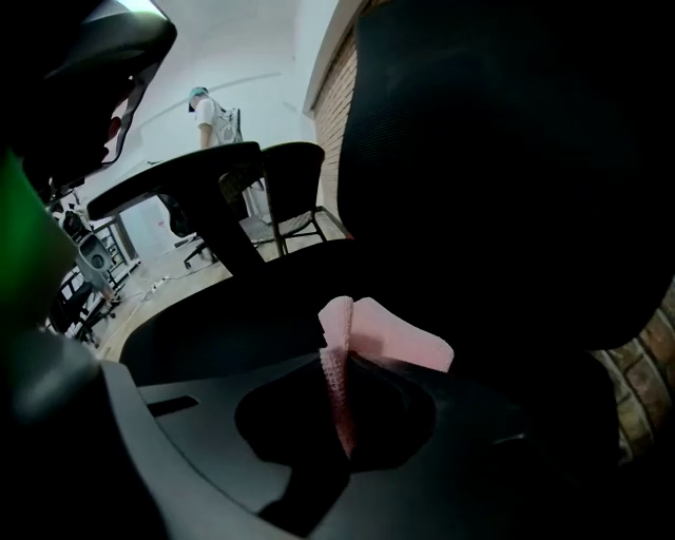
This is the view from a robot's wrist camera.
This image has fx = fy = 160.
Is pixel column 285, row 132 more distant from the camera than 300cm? nope
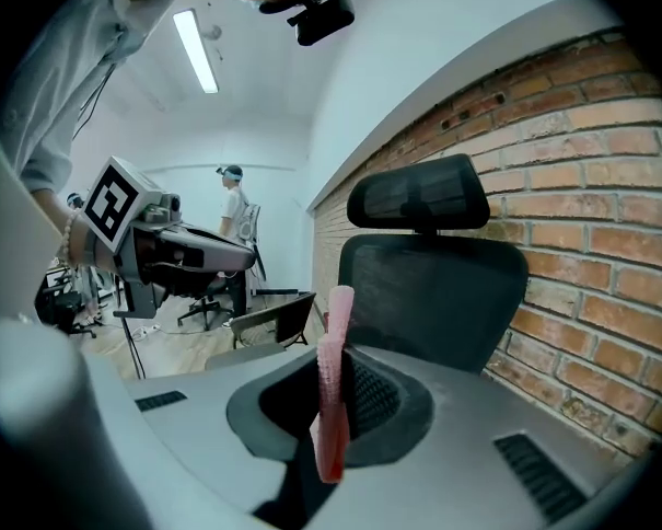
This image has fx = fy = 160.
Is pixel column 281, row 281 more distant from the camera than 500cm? nope
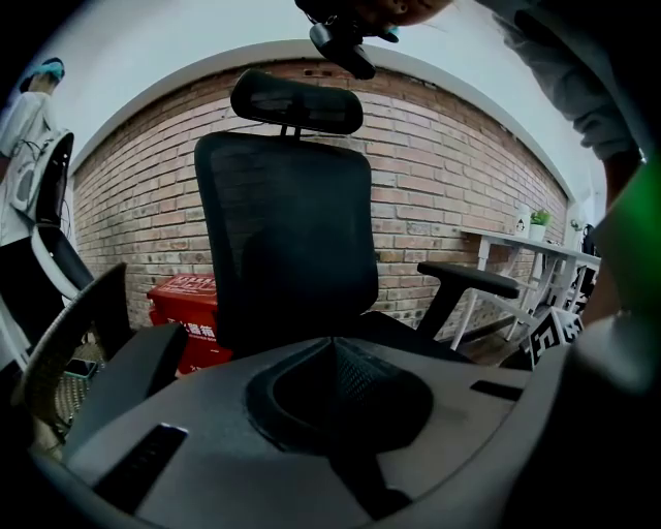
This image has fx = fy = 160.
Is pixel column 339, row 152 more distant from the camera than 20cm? yep
